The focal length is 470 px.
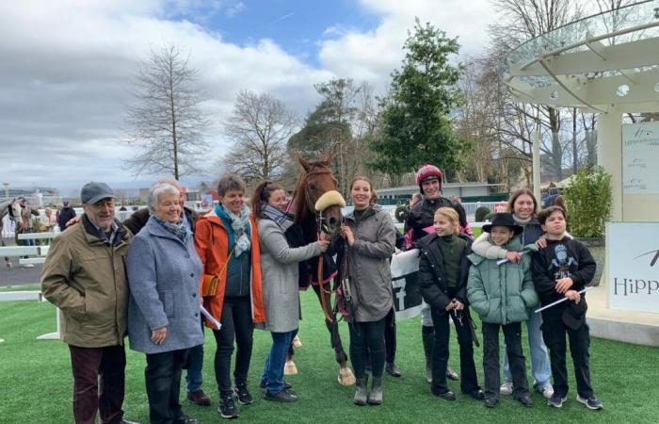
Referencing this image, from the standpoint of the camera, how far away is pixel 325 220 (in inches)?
140

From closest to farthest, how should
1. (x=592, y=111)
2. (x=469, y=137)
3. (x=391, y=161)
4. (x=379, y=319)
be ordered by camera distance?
(x=379, y=319) < (x=592, y=111) < (x=391, y=161) < (x=469, y=137)

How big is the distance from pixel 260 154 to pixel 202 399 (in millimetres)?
32606

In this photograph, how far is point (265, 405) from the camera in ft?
12.6

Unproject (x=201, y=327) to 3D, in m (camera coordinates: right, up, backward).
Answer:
(-0.91, -0.82, -3.38)

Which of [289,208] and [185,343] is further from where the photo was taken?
[289,208]

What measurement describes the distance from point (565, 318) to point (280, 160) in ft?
108

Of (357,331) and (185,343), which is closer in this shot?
(185,343)

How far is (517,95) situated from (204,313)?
20.8 feet

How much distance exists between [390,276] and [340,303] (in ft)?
1.51

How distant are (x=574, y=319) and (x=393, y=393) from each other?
157 cm

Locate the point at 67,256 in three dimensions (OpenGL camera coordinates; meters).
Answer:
(-1.59, -0.27, -2.87)

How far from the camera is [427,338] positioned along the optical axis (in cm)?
432

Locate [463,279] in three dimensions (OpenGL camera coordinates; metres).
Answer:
(1.06, -0.53, -3.77)

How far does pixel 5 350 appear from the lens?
5750mm

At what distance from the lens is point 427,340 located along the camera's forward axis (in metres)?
4.32

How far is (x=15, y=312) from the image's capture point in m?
8.26

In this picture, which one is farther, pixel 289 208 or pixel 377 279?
pixel 289 208

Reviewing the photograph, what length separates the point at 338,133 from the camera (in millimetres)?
41906

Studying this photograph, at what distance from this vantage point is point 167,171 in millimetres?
23547

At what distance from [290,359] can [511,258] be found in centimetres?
239

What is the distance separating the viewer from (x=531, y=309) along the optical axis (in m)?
3.89

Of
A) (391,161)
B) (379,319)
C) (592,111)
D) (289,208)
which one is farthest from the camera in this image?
(391,161)
